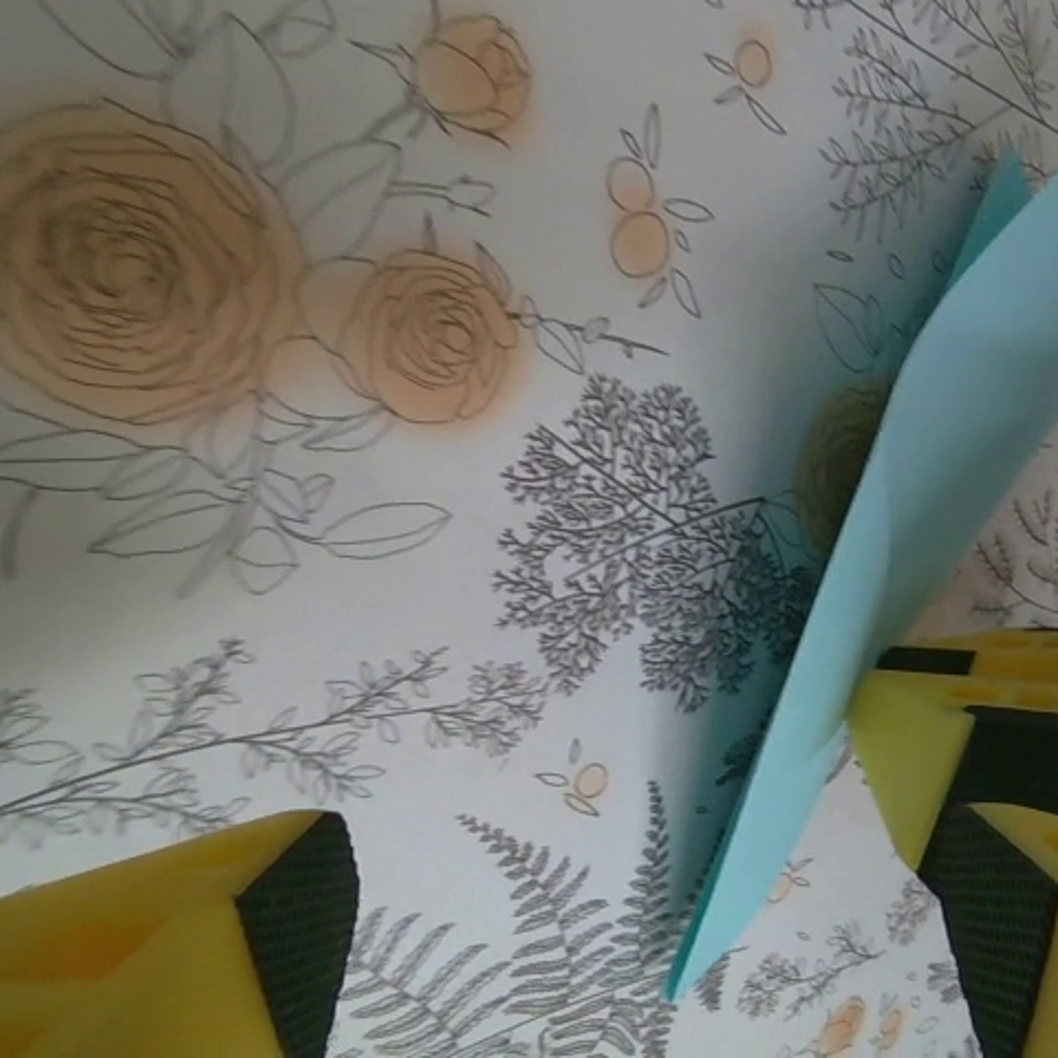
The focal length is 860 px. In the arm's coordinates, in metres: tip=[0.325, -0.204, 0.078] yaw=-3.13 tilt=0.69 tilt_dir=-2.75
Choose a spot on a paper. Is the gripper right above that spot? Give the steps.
Paper: pixel (1003, 353)
Going straight down, the gripper lands at: (415, 676)
Error right in the picture: about 0.126 m
Error up in the picture: about 0.051 m
Picture right, in the arm's axes = (cos(yaw), sin(yaw)) = (cos(-3.13), sin(-3.13)) = (-1.000, -0.012)
Picture up, in the arm's axes = (-sin(yaw), cos(yaw)) = (0.012, -1.000)
Move = error right * picture right + error up * picture up = 0.126 * (-1.000, -0.012) + 0.051 * (0.012, -1.000) = (-0.125, -0.053) m
Goal = tip + move = (0.325, -0.204) + (-0.125, -0.053) = (0.200, -0.257) m
Length of the move = sqrt((-0.125)^2 + (-0.053)^2) = 0.136 m
Lined up (within 0.02 m)? 0.136 >= 0.02, so no
